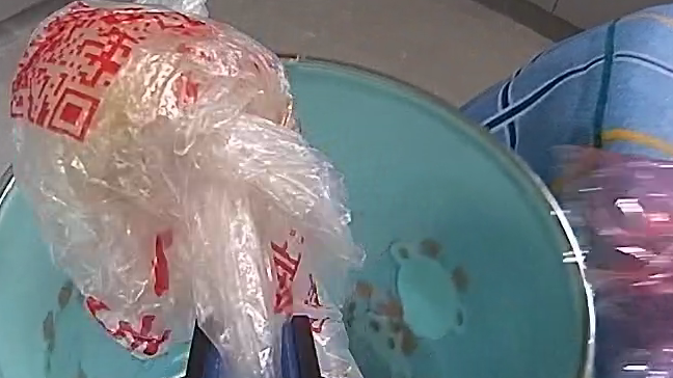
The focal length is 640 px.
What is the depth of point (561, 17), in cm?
143.4
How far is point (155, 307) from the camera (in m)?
0.116
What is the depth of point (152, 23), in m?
0.115
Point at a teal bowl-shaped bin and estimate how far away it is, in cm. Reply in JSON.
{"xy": [468, 309], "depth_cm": 28.8}
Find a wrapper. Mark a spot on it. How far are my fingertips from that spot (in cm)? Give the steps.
Where the fingertips would meet: at (247, 347), depth ≈ 13.1 cm
Wrapper: at (175, 187), depth ≈ 11.1 cm
Forward = object depth − fingertip depth = 11.1 − 13.1 = -2.0 cm
Right of the fingertips ≈ -1.2 cm
Down from the fingertips ≈ -3.3 cm
Straight-line distance = √(forward² + right² + down²) = √((-2.0)² + (-1.2)² + (-3.3)²) = 4.0 cm
